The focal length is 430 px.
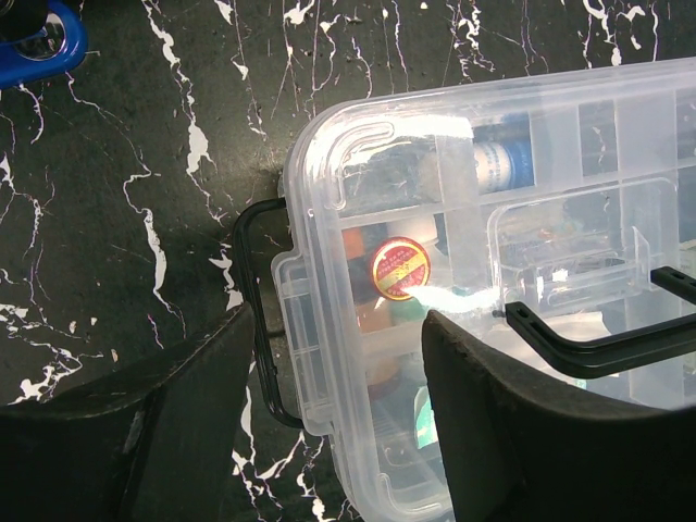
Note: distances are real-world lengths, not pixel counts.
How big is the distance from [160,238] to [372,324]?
16.1cm

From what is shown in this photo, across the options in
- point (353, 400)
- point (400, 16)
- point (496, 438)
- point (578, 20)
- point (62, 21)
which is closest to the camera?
point (496, 438)

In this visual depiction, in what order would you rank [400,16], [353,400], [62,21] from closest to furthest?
1. [353,400]
2. [62,21]
3. [400,16]

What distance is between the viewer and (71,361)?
249mm

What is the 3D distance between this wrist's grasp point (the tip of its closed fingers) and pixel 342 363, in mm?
16

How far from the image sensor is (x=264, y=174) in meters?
0.26

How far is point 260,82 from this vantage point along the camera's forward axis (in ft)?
0.83

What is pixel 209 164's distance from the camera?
0.25 metres

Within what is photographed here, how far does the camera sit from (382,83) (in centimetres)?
26.9

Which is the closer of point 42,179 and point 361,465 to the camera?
point 361,465

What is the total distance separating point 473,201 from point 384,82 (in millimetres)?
153

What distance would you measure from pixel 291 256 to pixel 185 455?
0.236ft

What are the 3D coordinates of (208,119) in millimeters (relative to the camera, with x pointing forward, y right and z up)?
(249, -77, 85)

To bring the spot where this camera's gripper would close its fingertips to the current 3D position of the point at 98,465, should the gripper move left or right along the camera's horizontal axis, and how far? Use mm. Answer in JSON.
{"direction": "left", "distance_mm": 31}

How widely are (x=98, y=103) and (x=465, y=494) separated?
0.26 metres

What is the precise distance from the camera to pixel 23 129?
0.23 metres

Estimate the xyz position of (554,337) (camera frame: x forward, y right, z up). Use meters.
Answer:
(0.137, 0.069, -0.024)

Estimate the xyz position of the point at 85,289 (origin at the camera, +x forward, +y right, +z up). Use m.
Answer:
(0.246, -0.148, -0.015)

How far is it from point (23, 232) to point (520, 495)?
271mm

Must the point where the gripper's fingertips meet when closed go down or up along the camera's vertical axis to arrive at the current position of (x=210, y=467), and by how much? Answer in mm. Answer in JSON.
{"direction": "down", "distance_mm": 30}

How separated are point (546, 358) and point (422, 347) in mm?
39

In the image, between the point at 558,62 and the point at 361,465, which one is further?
the point at 558,62

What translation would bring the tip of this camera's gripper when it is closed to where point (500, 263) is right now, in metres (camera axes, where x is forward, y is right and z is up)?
(0.008, 0.061, 0.019)

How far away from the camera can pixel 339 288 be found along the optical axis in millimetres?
143

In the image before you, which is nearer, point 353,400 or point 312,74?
point 353,400

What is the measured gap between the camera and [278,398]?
0.920 ft

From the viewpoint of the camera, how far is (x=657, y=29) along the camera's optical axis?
0.31 meters
